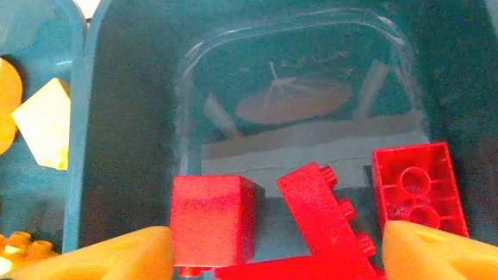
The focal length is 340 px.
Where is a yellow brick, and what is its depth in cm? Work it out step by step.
Position in the image: (41, 117)
Opposite edges: (38, 164), (42, 87)
Size in pixels = sqrt((42 - 38)**2 + (164 - 87)**2) = 77 px
Real size ~ 4.3 cm
Depth = focal length * real size / size in pixels = 340 * 4.3 / 77 = 19.0 cm
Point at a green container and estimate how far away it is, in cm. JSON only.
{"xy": [258, 50], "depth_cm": 20.0}
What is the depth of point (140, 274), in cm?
7.2
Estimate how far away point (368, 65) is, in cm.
18.6
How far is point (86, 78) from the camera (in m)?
0.14
